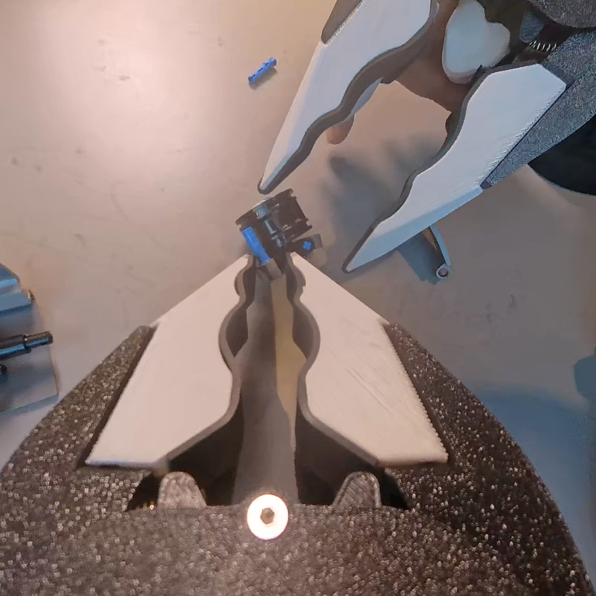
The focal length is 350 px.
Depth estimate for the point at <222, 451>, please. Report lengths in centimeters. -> 7.0 cm
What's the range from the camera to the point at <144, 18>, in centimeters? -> 20.3 cm
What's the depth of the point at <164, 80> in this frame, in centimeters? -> 19.3 cm
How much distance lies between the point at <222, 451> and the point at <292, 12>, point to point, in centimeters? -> 28.9 cm
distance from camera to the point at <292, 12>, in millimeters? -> 244 mm
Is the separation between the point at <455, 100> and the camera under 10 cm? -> no
